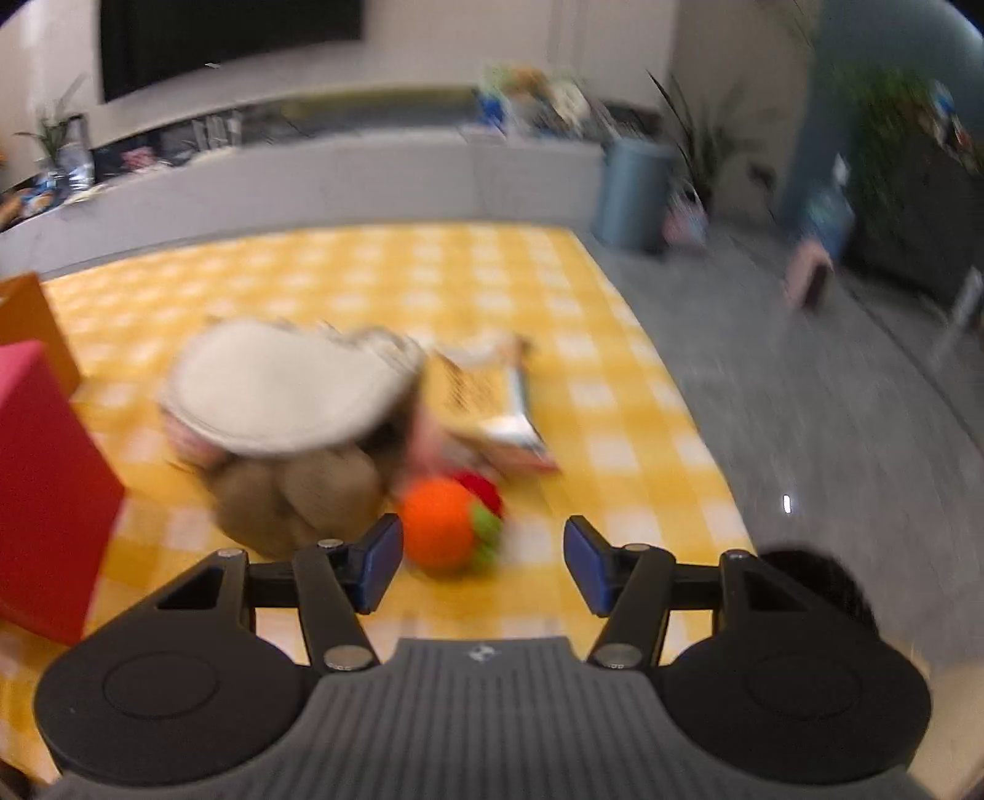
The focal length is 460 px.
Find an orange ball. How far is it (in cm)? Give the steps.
Pixel: (435, 512)
Edge pixels: (434, 571), (441, 478)
Size in the image = √((441 − 434)² + (571 − 478)²) = 93 px
Actual size ≈ 4.4 cm
Depth = focal length × actual size ÷ size in the image = 460 × 4.4 ÷ 93 = 21.8 cm
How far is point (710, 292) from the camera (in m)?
1.35
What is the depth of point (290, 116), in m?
1.45
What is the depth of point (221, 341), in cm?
22.8
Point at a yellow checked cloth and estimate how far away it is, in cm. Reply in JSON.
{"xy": [609, 412], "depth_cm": 30.2}
